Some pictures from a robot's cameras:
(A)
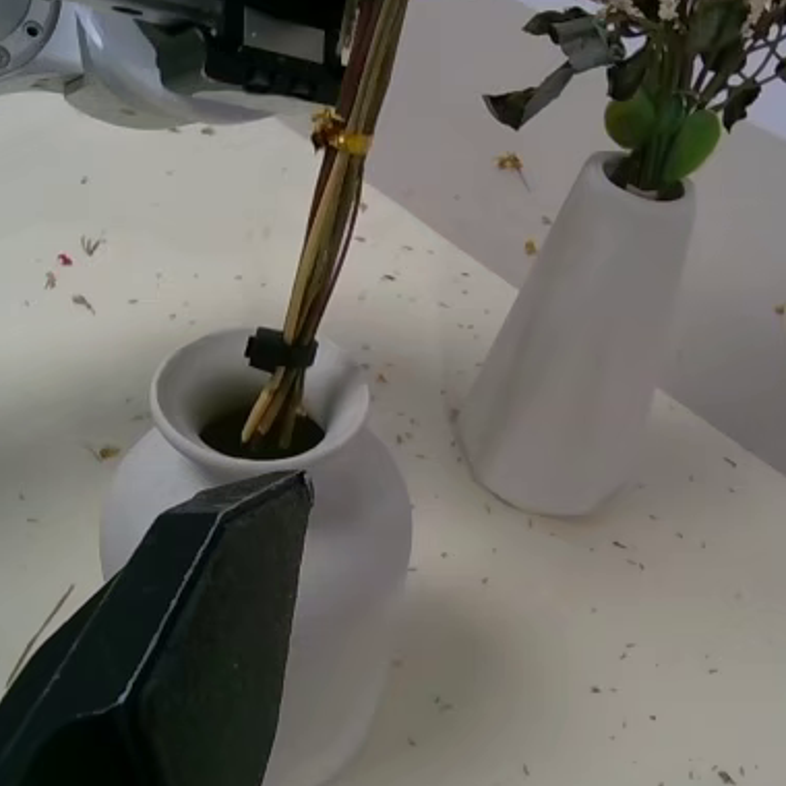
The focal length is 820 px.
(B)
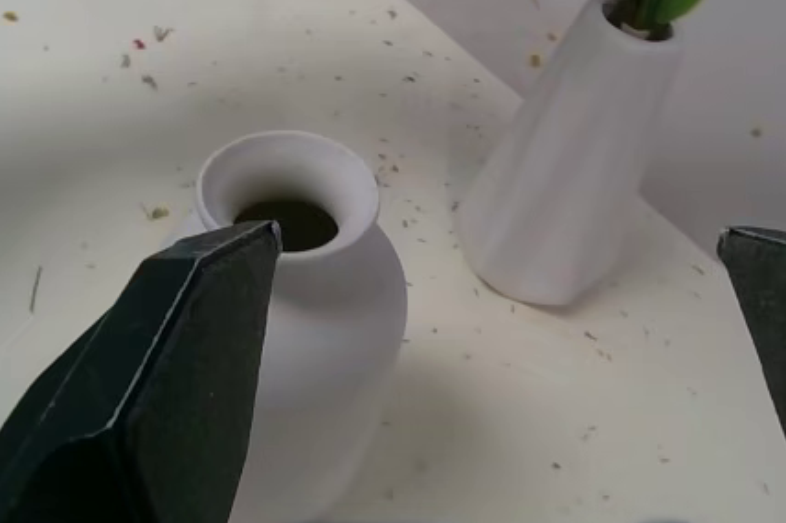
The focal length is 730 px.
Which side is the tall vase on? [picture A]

right

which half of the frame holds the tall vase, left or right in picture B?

right

